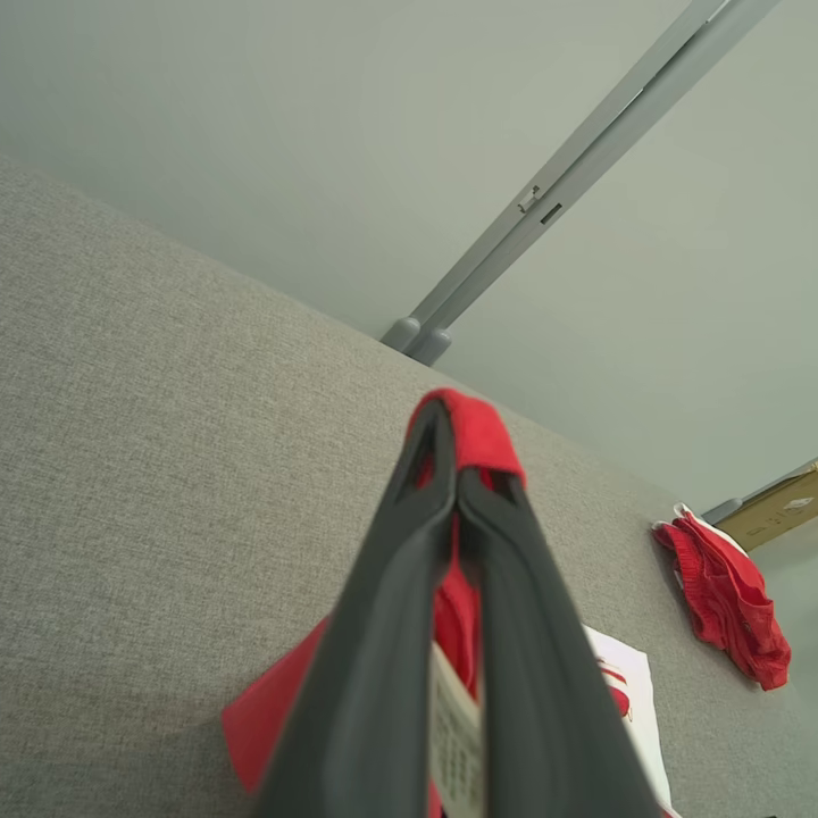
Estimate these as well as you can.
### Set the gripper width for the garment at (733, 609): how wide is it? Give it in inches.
2.7

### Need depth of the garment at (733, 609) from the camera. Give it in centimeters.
49.3

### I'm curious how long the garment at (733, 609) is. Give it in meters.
0.177

